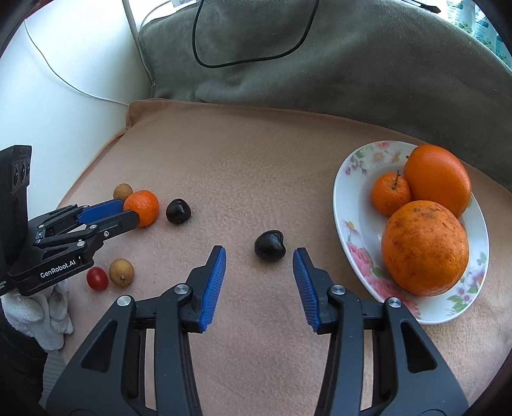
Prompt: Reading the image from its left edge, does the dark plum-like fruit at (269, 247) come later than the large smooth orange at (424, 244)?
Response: no

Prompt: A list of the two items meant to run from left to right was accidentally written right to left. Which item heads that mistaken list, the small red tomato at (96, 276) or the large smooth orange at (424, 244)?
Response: the large smooth orange

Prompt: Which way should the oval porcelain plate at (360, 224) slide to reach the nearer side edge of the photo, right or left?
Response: right

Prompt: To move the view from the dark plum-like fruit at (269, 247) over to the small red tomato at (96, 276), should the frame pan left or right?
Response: left

